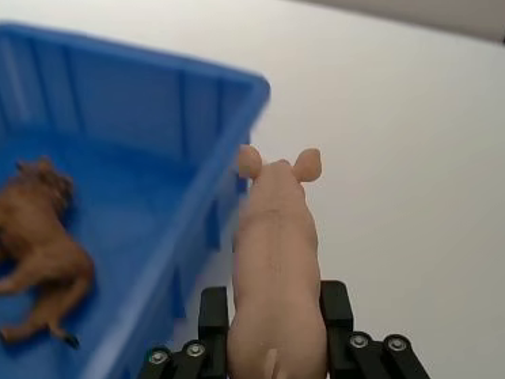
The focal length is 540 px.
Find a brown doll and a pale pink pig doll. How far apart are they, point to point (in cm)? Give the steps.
Brown doll: pixel (23, 216), depth ≈ 26.6 cm
Pale pink pig doll: pixel (277, 336), depth ≈ 14.9 cm
Gap in the image plane ≈ 12.5 cm
Depth gap = 26.6 − 14.9 = 11.7 cm
Total distance = √(gap in the image plane² + depth gap²) = √(12.5² + 11.7²) = 17.1 cm
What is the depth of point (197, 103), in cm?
31.0
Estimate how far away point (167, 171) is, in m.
0.33
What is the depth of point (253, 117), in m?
0.27
